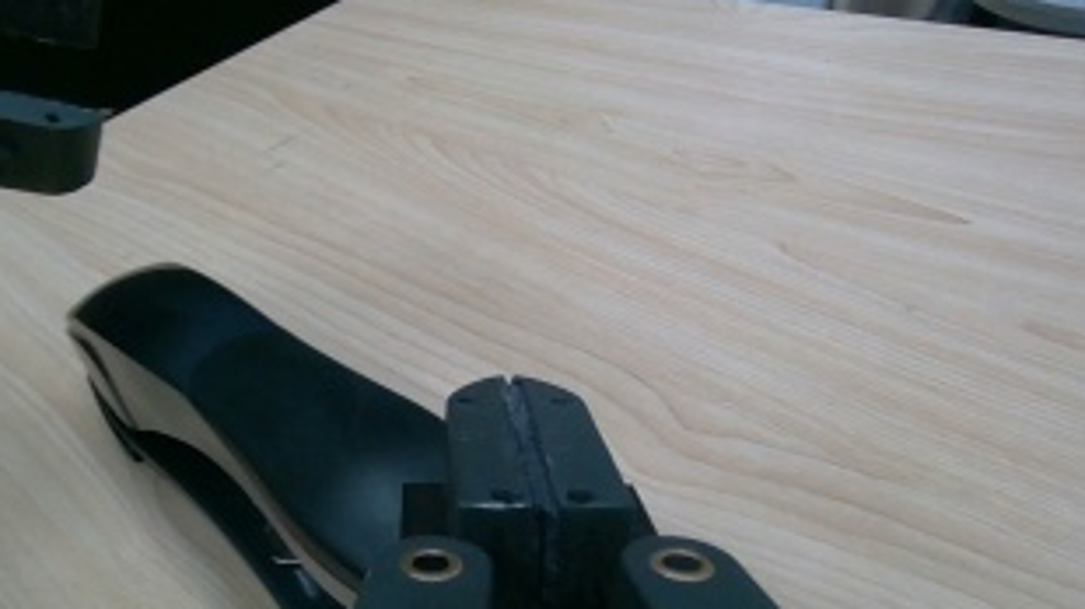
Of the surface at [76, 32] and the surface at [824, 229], the surface at [824, 229] is lower.
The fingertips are 0.12m off the work surface.
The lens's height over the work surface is 0.20m.
